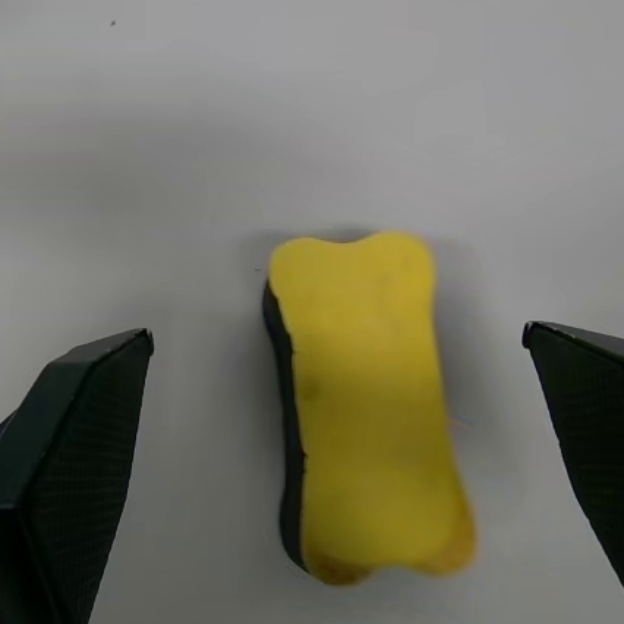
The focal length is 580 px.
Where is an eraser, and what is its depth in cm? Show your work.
Pixel: (366, 403)
Opposite edges: (345, 241), (381, 569)
Size in pixels = sqrt((381 - 345)^2 + (569 - 241)^2) = 330 px
Physical size ≈ 6.6 cm
Distance from the camera = focal length * physical size / size in pixels = 580 * 6.6 / 330 = 11.6 cm
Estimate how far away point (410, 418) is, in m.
0.115
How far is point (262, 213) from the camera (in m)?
0.149
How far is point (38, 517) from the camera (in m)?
0.061
